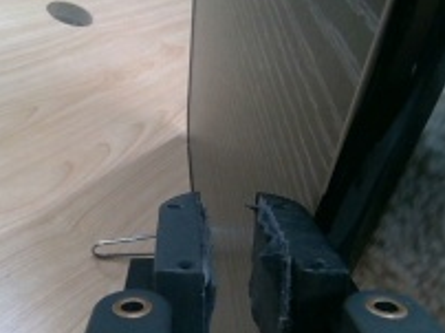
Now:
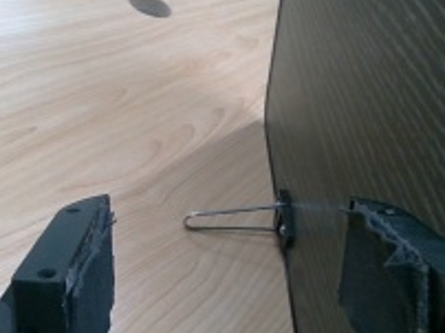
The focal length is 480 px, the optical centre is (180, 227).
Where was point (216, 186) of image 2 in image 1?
[131, 208]
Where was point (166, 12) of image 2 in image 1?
[87, 20]
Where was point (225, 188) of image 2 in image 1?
[141, 210]
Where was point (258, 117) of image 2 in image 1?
[181, 131]
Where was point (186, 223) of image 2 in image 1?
[94, 252]
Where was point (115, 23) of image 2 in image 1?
[31, 33]
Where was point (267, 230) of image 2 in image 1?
hidden
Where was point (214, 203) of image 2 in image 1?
[128, 228]
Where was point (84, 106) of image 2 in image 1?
out of view
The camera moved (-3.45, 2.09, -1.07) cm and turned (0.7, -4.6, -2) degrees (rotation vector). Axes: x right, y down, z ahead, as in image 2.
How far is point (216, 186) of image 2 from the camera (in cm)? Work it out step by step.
Same point in image 1: (131, 208)
Lens distortion: small
Without the rotation = (131, 208) rotated by (-0.7, 4.6, 2) degrees = (170, 213)
Parallax in x = 170 - 216 = -46 px
Pixels from centre = 170 - 180 = -10 px
Depth = (focal length * move right - pixels from centre * move ahead) / parallax = (480 * (-3.45) - (-10) * (-1.07)) / (-46) = (-1656 - 10.7) / (-46) = -1666.7 / (-46) = 36.2 cm
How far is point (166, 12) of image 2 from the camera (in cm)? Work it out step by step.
Same point in image 1: (87, 20)
Lens distortion: small
Without the rotation = (87, 20) rotated by (-0.7, 4.6, 2) degrees = (134, 27)
Parallax in x = 134 - 166 = -32 px
Pixels from centre = 134 - 180 = -46 px
Depth = (focal length * move right - pixels from centre * move ahead) / parallax = (480 * (-3.45) - (-46) * (-1.07)) / (-32) = (-1656 - 49.22) / (-32) = -1705.22 / (-32) = 53.3 cm
